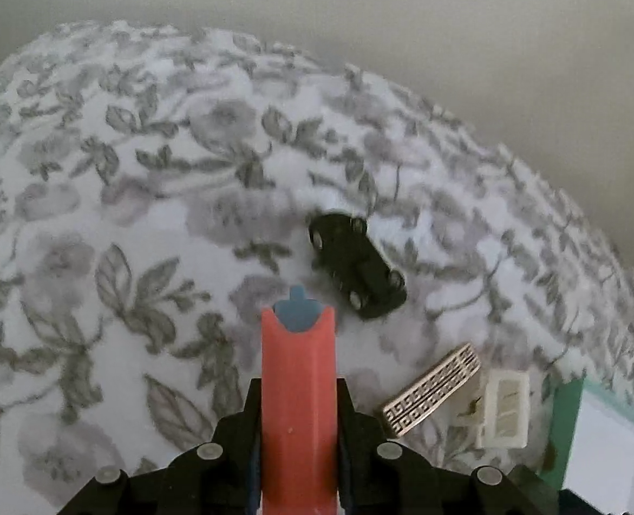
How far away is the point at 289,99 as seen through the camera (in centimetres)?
30.3

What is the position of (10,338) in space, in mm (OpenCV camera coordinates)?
(-195, 43, 140)

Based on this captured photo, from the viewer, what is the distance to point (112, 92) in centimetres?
27.0

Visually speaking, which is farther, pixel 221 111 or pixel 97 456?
pixel 221 111

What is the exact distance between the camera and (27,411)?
124 mm

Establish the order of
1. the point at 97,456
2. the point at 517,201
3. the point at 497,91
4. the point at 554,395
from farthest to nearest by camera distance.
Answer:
the point at 497,91 > the point at 517,201 > the point at 554,395 > the point at 97,456

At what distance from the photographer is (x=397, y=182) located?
27.3 centimetres

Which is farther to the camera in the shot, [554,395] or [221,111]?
[221,111]

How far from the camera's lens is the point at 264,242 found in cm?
21.6

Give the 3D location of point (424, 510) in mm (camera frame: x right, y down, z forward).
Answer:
(24, 52, 52)

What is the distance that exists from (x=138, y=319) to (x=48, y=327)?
6.4 cm

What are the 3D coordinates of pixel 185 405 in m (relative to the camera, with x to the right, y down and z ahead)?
(-0.070, 0.077, 0.155)

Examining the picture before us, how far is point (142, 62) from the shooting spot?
12.08 inches

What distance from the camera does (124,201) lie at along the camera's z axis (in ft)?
0.677

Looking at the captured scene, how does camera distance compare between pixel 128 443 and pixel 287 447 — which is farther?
pixel 128 443

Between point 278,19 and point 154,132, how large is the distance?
0.270m

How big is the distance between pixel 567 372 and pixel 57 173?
1.545 ft

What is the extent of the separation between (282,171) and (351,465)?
21.7 cm

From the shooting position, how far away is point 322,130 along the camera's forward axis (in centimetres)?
28.8

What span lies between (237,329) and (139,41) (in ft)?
1.370

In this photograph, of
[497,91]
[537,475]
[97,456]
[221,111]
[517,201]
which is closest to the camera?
[97,456]

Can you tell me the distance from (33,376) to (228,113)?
10.20 inches

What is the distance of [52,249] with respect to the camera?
0.573ft
